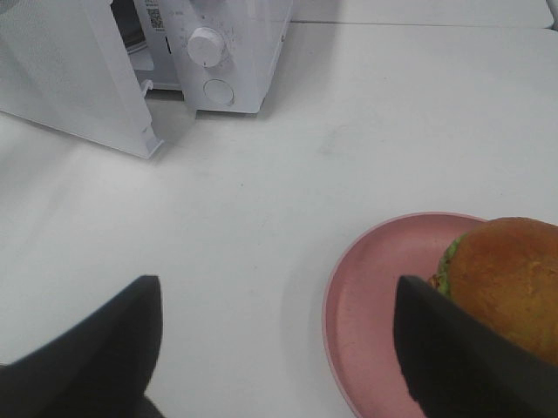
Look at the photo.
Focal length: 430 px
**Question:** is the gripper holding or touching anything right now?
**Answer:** it doesn't look like it's holding anything, the space between the fingers is empty.

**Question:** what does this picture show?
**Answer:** it's a view past two dark gripper fingers of a white surface with a burger on a pink plate and a pale appliance with a knob behind.

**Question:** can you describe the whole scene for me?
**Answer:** a pink plate with a burger on it sits at the right side of a white surface, with the burger partly cut off by the photo's edge. at the top left there's a grey-white appliance with a round knob and what looks like an open door. two dark, blurry gripper fingers poke in from the bottom.

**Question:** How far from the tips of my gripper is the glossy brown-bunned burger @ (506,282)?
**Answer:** 20.3 cm

